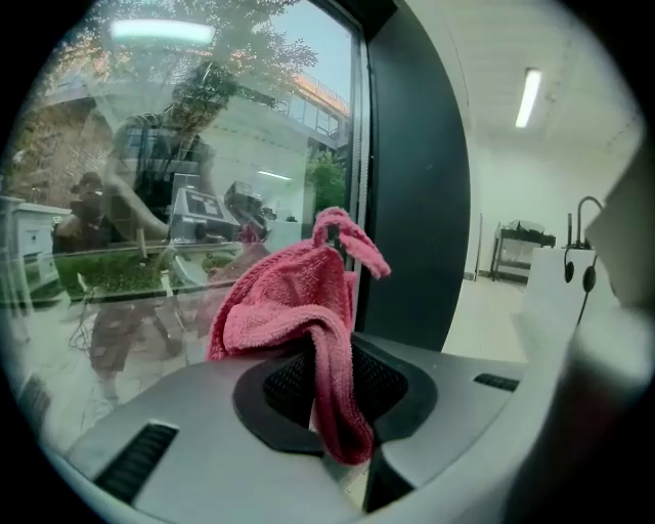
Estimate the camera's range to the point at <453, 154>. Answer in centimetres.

It's roughly 9.3 cm from the lens.

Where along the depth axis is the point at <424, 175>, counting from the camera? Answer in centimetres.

Estimated at 11.5 cm.

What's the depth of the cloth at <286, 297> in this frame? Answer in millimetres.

The depth is 94 mm.

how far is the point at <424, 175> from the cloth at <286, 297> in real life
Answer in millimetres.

They're about 151 mm apart.

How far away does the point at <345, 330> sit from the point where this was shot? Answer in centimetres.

Estimated at 9.2 cm.

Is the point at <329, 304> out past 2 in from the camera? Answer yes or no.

yes

